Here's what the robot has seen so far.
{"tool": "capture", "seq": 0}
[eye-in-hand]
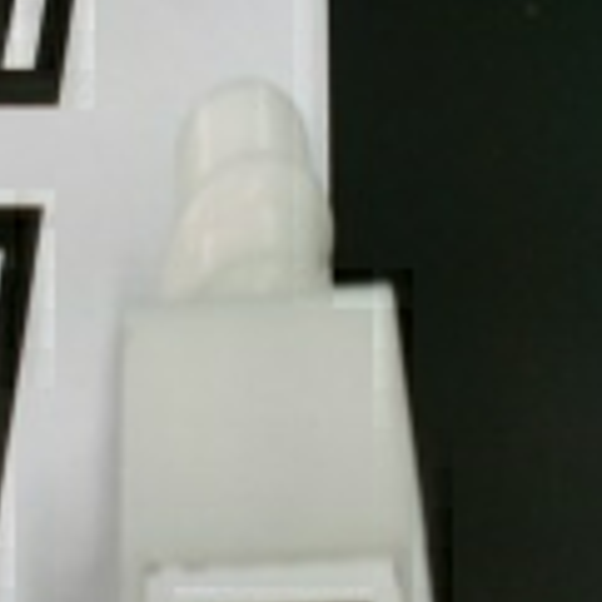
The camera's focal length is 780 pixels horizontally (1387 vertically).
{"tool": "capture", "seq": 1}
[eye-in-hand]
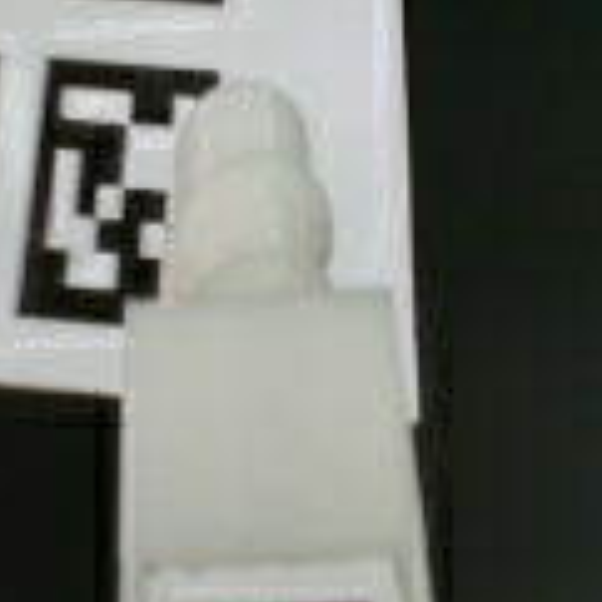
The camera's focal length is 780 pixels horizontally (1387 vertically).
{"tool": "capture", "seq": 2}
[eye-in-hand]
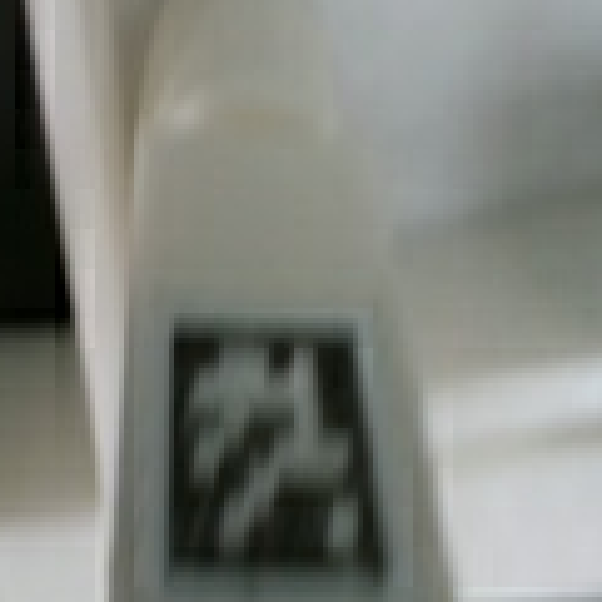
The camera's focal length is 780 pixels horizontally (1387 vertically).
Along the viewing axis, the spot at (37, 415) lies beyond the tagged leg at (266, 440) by 6.1 cm.
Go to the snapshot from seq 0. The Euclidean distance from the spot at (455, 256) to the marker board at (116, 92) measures 6.3 cm.
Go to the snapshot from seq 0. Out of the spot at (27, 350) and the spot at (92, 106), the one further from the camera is the spot at (92, 106).
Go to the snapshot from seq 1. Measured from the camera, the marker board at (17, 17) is 21.6 cm away.
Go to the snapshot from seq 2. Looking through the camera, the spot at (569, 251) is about 14.7 cm away.
